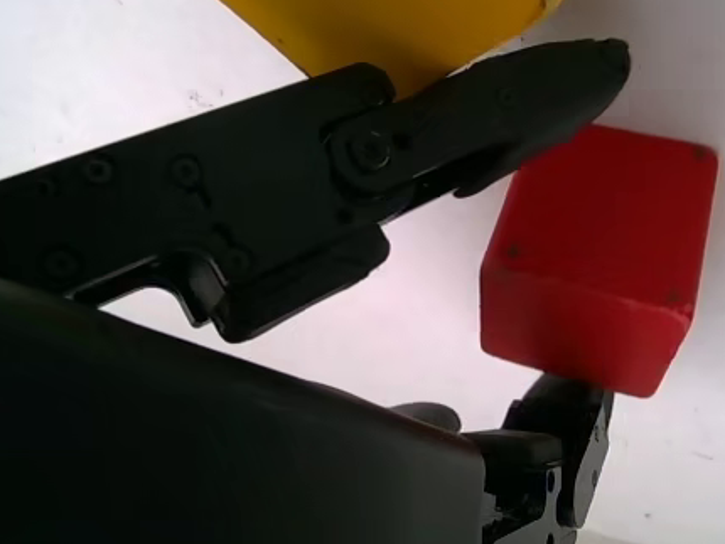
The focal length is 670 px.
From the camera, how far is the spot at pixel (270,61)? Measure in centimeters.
18.7 centimeters
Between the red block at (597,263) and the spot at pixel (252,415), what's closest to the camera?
the spot at pixel (252,415)
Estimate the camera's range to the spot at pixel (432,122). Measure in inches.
3.6 inches
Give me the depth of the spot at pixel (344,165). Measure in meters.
0.086 meters
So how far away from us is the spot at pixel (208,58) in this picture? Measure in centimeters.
19.7 centimeters
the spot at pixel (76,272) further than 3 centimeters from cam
yes
